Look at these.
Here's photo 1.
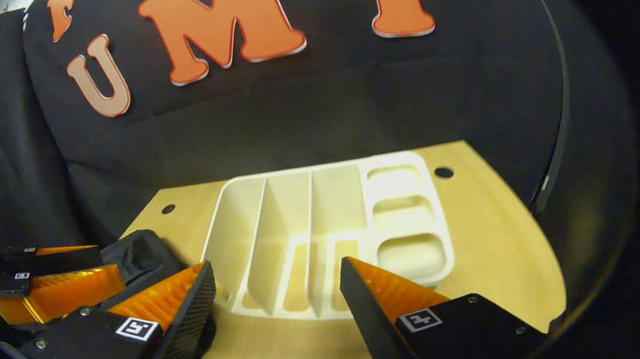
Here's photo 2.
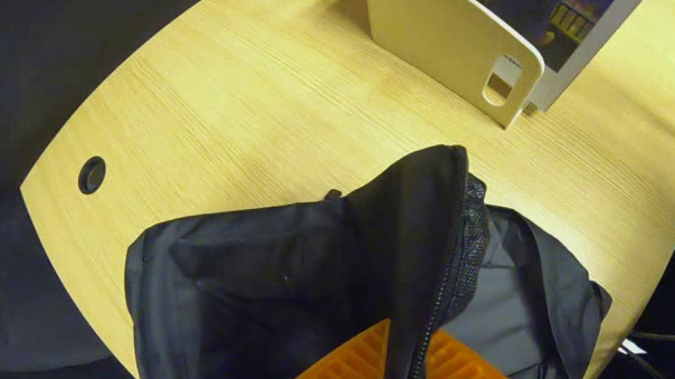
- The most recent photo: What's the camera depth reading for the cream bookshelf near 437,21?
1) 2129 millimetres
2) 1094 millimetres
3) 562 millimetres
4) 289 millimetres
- 4
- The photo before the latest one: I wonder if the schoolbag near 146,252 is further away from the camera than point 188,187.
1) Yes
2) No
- 2
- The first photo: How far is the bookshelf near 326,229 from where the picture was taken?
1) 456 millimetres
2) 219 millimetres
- 1
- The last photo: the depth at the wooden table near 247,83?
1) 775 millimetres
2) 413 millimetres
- 2
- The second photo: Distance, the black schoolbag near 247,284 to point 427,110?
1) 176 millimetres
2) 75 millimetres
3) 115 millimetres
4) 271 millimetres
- 4
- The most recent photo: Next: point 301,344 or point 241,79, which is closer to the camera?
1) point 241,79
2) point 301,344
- 2
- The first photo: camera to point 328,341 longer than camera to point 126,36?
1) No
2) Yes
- 1
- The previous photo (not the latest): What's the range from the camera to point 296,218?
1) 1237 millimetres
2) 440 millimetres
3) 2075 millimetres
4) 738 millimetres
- 2
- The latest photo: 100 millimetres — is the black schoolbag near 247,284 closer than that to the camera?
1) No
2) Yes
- 1
